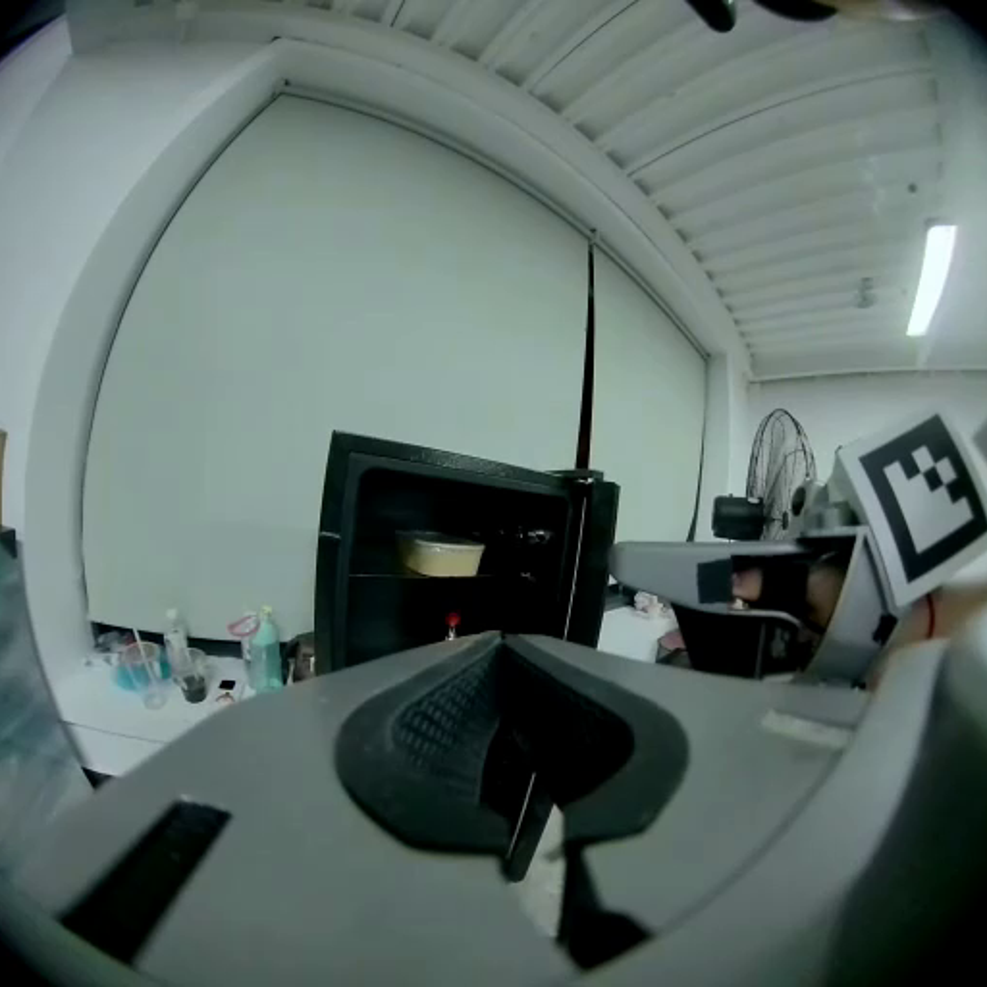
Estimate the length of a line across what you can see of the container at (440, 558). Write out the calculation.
Actual size ≈ 12.5 cm
Edge pixels: (400, 552), (480, 559)
Size in pixels = √((480 − 400)² + (559 − 552)²) = 80 px
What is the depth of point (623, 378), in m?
1.49
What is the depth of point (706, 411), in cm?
229.1
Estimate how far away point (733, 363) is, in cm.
228.1
